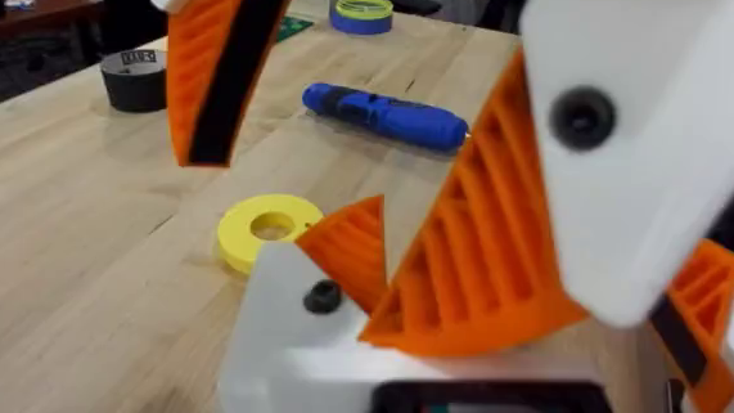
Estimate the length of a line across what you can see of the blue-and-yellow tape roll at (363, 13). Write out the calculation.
Real span ≈ 11.4 cm
Opposite edges: (330, 10), (391, 17)
Apparent span = √((391 − 330)² + (17 − 10)²) = 61 px
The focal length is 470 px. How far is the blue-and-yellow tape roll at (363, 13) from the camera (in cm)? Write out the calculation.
Distance from the camera = focal length × real span ÷ apparent span = 470 × 11.4 ÷ 61 = 87.8 cm
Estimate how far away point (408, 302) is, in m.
0.114
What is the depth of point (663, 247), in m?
0.075
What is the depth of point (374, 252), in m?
0.129
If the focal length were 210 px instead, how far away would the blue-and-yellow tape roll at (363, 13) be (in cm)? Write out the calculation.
Distance from the camera = focal length × real span ÷ apparent span = 210 × 11.4 ÷ 61 = 39.2 cm
